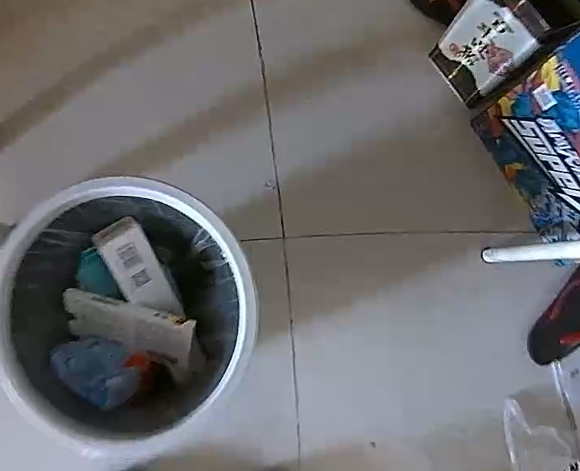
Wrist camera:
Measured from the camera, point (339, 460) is 53 cm away.
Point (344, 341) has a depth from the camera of 55 cm.
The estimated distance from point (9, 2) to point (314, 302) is 60 cm.
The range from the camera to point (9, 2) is 59 cm.
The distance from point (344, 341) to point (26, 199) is 41 cm.
